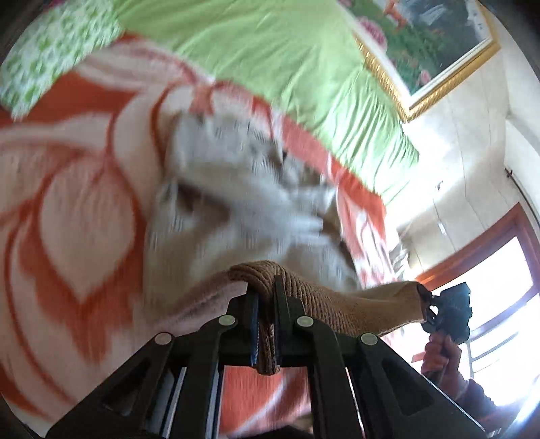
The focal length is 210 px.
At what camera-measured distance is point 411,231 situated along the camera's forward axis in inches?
65.19

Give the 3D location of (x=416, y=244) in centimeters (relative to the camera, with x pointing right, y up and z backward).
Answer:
(141.5, -17.5, -158.6)

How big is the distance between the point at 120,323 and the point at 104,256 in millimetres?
77

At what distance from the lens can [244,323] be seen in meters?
0.079

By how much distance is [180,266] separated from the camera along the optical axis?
0.240 m

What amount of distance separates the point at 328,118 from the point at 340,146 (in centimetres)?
13.9

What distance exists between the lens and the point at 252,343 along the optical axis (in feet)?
0.231

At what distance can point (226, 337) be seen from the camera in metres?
0.073

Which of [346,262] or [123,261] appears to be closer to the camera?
[123,261]

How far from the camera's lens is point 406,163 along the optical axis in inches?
32.32

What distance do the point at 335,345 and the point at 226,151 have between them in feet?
1.297

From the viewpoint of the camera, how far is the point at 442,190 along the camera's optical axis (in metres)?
1.206

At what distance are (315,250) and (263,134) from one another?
315 mm

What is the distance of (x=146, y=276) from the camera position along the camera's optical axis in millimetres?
208

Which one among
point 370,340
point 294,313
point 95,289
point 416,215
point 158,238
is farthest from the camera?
point 416,215

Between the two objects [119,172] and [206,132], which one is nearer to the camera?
[119,172]

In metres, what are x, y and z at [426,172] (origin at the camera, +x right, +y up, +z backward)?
(1.088, 0.362, -1.071)

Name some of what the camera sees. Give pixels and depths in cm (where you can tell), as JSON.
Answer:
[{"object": "green patterned cloth", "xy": [51, 61]}, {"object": "light green pillow", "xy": [270, 57], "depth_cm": 39.4}, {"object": "brown ribbed hem", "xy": [317, 304]}, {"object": "small grey fleecy sweater", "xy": [243, 203], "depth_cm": 34.8}, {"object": "orange-and-white blanket", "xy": [68, 209]}]
